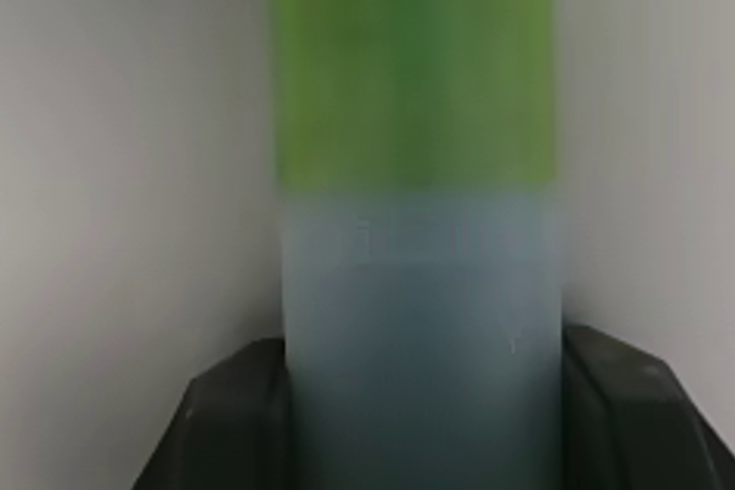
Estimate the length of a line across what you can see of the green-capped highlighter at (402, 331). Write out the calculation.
Physical size ≈ 2.5 cm
Endpoints: (287, 335), (560, 327)
Apparent size = √((560 − 287)² + (335 − 327)²) = 273 px
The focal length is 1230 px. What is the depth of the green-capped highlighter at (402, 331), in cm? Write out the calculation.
Depth = focal length × physical size / apparent size = 1230 × 2.5 / 273 = 11.3 cm
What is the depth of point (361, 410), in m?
0.109
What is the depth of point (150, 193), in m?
0.129
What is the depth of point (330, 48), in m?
0.107
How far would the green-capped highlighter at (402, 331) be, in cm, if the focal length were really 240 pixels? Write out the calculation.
Depth = focal length × physical size / apparent size = 240 × 2.5 / 273 = 2.2 cm
